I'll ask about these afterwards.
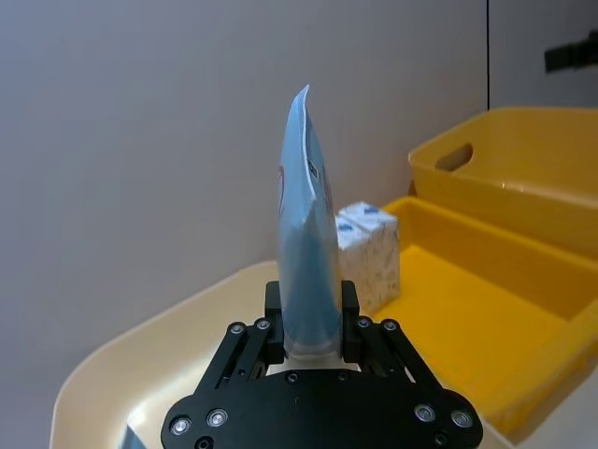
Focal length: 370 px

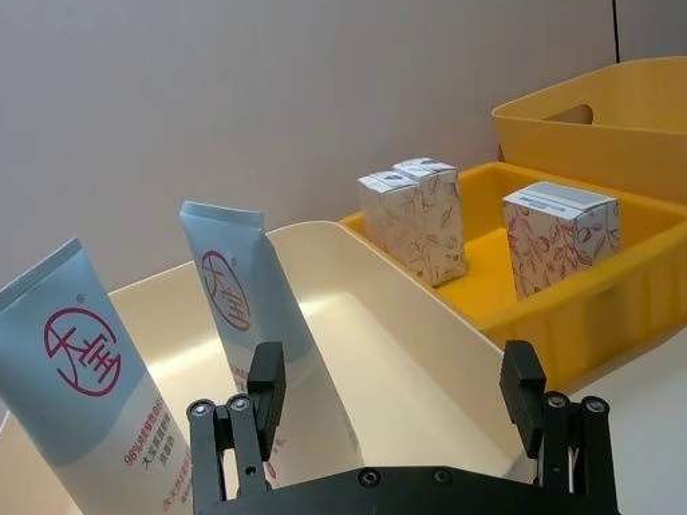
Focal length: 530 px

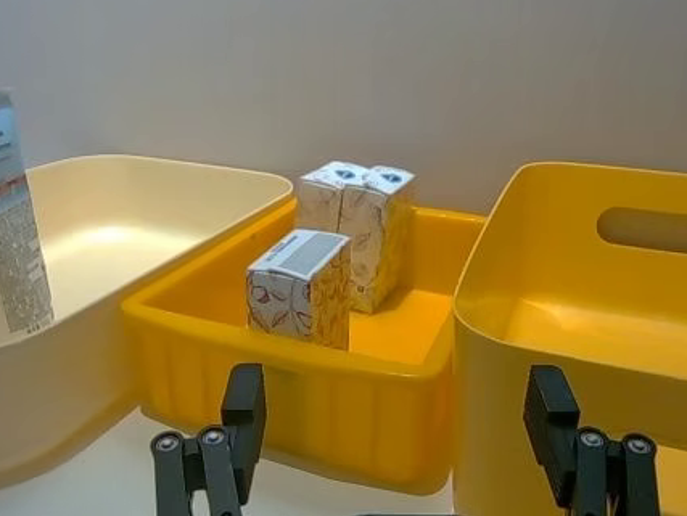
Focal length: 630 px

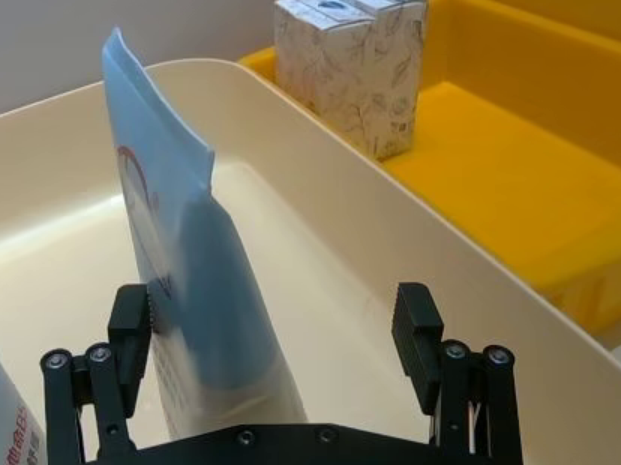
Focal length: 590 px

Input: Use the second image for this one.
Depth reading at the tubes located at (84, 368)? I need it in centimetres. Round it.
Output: 21cm.
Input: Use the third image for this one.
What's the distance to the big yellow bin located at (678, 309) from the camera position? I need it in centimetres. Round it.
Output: 46cm.
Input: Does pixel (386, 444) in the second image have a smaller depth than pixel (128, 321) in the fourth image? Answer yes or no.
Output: No.
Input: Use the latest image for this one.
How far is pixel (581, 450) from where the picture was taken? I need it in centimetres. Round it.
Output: 20cm.
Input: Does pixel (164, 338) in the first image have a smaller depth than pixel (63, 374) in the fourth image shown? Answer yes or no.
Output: No.
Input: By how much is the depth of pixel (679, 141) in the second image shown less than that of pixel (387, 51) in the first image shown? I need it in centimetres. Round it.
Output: 9cm.
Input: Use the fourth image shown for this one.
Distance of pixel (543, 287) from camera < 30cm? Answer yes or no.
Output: Yes.
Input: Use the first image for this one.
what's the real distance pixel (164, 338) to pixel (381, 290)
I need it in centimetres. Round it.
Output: 23cm.
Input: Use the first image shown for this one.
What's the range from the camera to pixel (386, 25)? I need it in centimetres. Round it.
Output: 40cm.
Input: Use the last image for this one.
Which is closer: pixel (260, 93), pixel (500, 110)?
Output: Pixel (260, 93).
